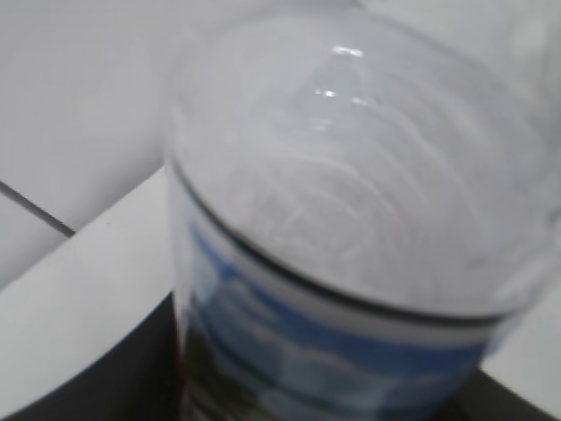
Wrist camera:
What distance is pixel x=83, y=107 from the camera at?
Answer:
About 30.5 cm
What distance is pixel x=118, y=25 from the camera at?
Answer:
About 28.5 cm
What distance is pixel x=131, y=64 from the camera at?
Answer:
About 30.7 cm
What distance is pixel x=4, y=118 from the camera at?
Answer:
About 27.5 cm
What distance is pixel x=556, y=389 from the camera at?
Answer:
About 21.1 cm
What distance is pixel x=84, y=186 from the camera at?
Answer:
About 34.5 cm
